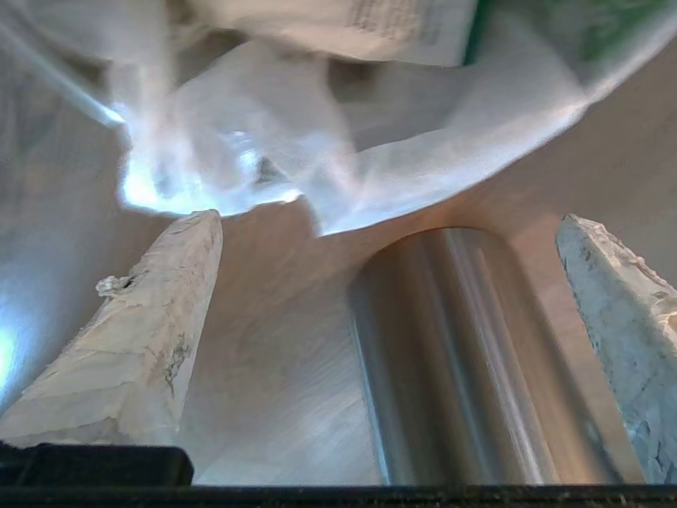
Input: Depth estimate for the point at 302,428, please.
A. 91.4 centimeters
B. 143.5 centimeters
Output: A. 91.4 centimeters
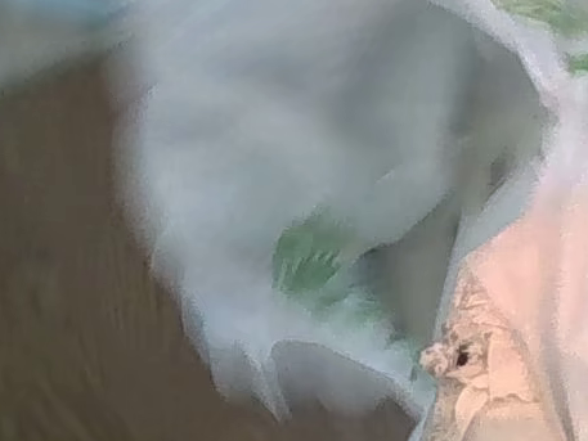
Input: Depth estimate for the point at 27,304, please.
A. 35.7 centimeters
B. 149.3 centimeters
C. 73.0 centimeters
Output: C. 73.0 centimeters
